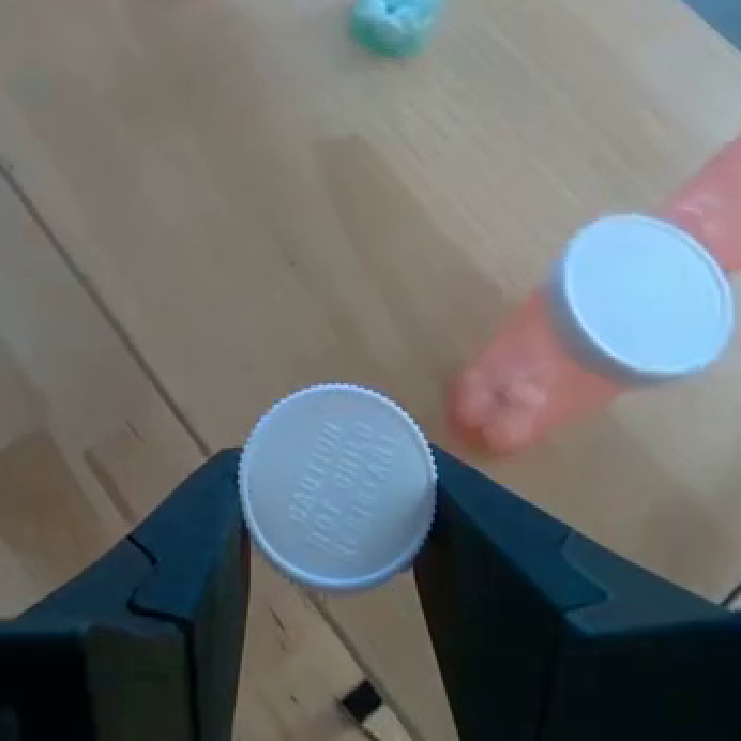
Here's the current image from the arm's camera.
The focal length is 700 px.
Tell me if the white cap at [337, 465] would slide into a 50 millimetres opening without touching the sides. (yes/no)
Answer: yes
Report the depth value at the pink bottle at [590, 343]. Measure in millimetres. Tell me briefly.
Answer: It's 101 millimetres away.
